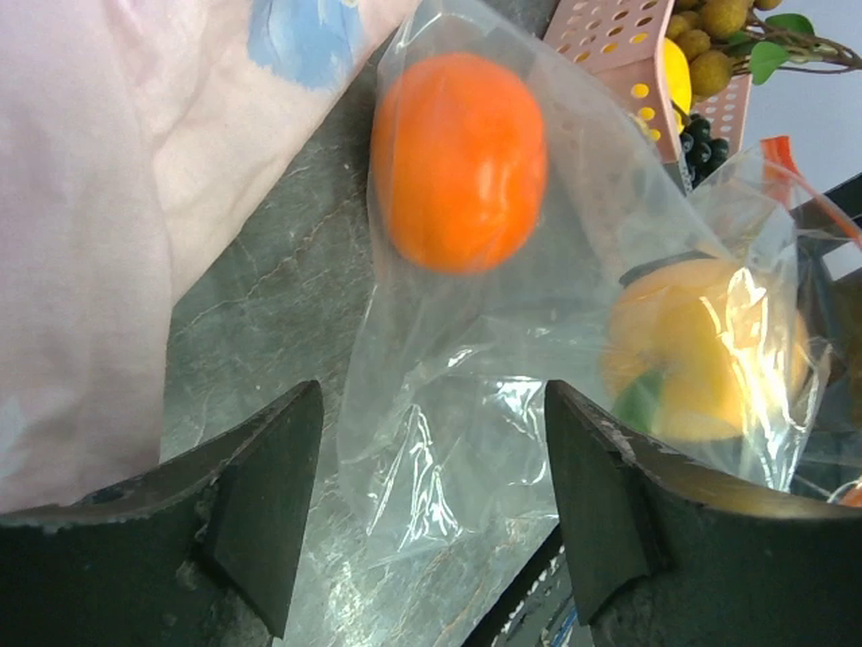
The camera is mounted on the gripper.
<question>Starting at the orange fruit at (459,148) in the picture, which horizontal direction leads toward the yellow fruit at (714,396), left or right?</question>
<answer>Right.</answer>
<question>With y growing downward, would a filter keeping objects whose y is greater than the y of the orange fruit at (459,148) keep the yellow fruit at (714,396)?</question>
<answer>Yes.</answer>
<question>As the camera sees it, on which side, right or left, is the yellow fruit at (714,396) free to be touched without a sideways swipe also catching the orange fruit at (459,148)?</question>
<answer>Right.</answer>
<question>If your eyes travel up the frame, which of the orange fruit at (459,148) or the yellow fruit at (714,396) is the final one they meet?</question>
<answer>The orange fruit.</answer>
